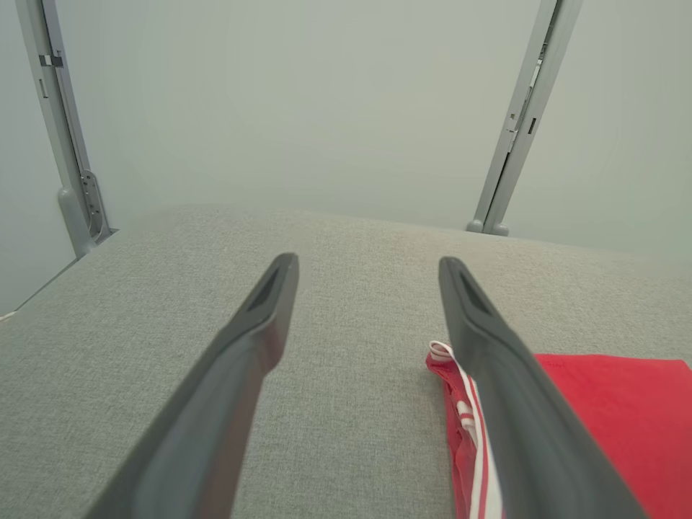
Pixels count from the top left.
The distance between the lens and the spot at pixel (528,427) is 2.4in.
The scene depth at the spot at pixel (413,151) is 31.7in.
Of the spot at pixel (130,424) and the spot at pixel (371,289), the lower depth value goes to the spot at pixel (130,424).
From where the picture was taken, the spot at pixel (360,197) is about 34.6in away.
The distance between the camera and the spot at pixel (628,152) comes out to 29.9in.
